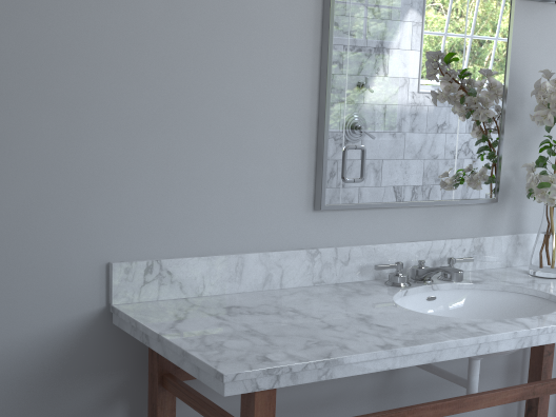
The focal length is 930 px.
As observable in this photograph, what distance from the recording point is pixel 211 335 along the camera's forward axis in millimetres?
2147

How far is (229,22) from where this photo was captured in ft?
8.11

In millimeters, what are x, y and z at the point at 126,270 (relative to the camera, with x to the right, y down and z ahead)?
(-385, 158, 2400)

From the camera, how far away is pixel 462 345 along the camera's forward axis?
2.19 meters

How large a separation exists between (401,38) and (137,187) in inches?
35.5

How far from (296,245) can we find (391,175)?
367 mm

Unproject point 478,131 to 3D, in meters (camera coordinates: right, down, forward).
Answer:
(0.63, -0.24, 2.93)

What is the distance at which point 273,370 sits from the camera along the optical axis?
193 centimetres

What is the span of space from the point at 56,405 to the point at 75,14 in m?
0.97

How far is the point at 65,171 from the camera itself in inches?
90.8

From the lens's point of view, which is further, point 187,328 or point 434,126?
point 434,126

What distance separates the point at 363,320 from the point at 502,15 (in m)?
1.17

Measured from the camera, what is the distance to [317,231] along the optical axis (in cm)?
271

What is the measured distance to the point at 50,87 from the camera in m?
2.26

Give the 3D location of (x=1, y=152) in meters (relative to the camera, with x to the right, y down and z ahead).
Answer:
(-0.64, -0.13, 2.22)

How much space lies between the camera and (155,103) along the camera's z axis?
240 cm

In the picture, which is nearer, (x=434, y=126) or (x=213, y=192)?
(x=213, y=192)

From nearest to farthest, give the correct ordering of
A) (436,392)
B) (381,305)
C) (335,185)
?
(381,305)
(335,185)
(436,392)

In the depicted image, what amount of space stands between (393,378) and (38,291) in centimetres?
119

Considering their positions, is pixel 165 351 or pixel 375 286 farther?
pixel 375 286

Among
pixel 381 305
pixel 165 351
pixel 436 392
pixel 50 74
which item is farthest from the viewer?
pixel 436 392

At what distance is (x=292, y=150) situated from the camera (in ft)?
8.61

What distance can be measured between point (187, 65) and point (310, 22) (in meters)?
0.39
